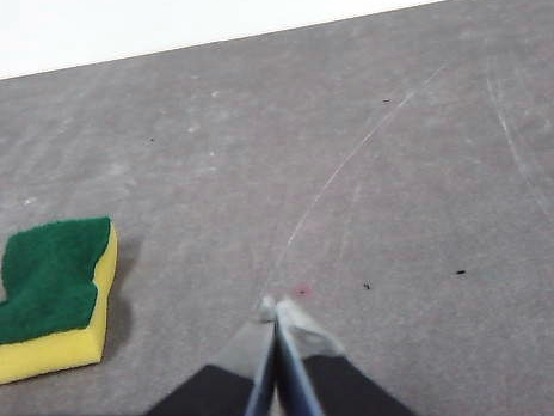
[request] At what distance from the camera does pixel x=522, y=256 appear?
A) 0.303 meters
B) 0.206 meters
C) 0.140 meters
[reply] A)
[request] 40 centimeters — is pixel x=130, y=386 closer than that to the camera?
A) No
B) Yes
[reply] B)
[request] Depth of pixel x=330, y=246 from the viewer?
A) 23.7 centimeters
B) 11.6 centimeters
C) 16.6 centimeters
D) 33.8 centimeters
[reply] D)
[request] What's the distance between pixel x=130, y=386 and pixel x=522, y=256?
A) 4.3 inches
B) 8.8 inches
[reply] B)
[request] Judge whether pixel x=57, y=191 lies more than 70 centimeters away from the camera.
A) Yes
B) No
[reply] B)
